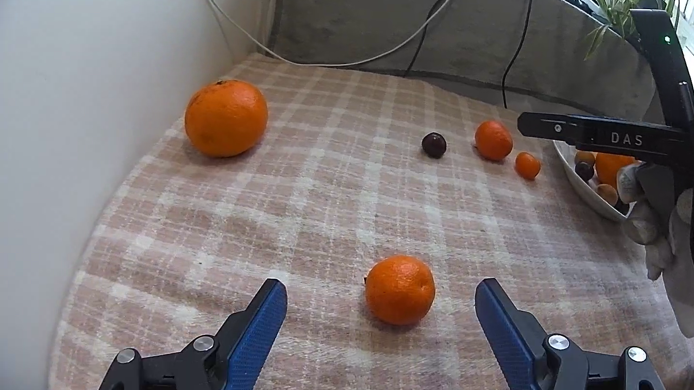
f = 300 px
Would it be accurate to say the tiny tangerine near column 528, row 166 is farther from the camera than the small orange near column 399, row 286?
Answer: yes
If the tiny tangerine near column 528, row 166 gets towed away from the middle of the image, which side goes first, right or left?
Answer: right
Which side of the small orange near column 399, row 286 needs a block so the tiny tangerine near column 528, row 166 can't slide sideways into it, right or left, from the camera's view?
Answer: right
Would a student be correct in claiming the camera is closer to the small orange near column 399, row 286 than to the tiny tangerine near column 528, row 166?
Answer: yes
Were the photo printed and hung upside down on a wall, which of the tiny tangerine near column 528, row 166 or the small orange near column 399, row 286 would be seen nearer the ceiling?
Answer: the small orange
